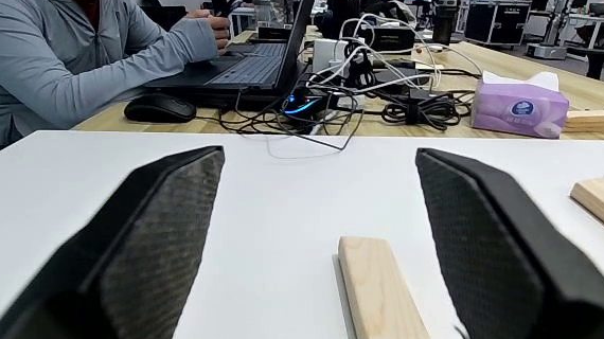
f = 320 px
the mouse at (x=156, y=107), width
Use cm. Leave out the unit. 4.6
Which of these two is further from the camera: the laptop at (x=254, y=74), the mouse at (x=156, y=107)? laptop
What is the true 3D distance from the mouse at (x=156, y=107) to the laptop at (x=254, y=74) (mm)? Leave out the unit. 214
